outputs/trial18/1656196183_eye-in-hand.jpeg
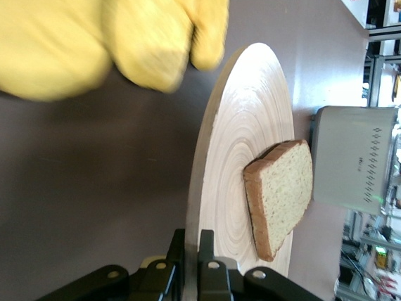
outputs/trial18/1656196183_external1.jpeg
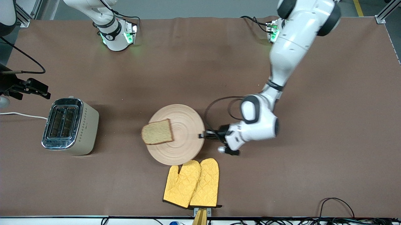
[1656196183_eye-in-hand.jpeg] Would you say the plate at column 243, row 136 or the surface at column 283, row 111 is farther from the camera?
The surface at column 283, row 111
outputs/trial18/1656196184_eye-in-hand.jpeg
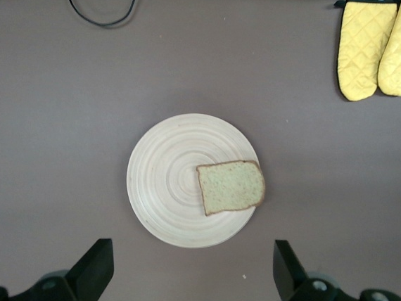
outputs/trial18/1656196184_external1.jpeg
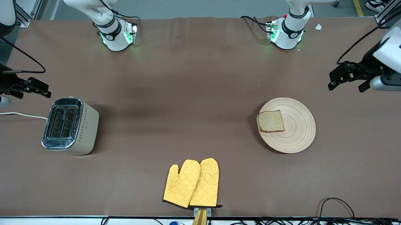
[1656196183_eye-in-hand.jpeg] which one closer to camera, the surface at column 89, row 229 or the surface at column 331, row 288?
The surface at column 89, row 229
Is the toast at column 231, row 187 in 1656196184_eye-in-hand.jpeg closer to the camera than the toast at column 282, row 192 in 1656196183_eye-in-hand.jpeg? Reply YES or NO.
NO
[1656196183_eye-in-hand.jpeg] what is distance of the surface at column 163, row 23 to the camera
About 226 millimetres
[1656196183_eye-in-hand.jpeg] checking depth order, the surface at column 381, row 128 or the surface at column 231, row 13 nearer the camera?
The surface at column 231, row 13
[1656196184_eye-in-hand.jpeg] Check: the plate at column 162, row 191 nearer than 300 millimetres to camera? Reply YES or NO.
NO
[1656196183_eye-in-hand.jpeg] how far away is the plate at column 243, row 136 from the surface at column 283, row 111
About 86 millimetres
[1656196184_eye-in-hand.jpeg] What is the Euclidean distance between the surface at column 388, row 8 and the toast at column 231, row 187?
About 562 millimetres
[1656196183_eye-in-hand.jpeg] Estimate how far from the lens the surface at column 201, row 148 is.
About 151 millimetres
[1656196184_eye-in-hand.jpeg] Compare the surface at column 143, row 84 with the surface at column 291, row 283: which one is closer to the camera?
The surface at column 291, row 283
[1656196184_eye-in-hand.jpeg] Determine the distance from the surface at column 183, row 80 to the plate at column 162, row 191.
About 264 millimetres
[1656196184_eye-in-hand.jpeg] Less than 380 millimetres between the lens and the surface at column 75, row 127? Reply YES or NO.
NO
